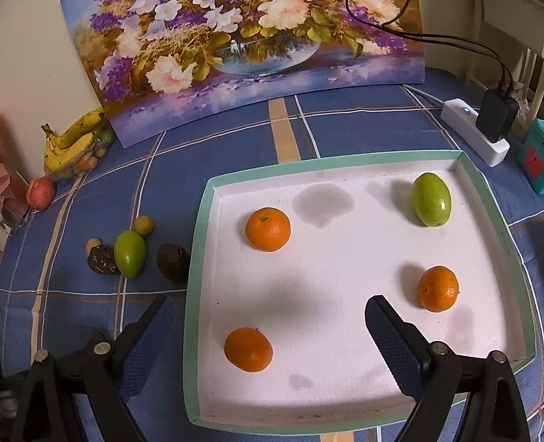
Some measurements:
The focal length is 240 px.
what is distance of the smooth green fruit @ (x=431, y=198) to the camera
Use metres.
0.177 meters

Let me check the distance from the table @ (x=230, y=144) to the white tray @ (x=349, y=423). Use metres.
0.328 meters

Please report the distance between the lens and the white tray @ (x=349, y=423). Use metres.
0.119 meters

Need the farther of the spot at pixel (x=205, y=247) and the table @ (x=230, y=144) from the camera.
The table @ (x=230, y=144)

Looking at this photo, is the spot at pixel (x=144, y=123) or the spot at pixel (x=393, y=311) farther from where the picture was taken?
The spot at pixel (x=144, y=123)

